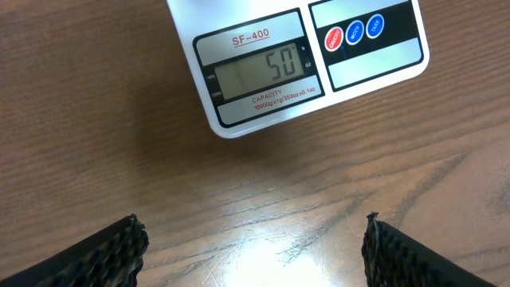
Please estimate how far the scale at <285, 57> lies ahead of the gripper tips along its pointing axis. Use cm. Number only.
9.1
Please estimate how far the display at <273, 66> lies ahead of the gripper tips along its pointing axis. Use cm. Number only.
8.8
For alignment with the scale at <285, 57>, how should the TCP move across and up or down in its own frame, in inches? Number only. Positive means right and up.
[0.7, 2.0]
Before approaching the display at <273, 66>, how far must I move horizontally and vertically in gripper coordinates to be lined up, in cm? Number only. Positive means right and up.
[1.1, 4.6]
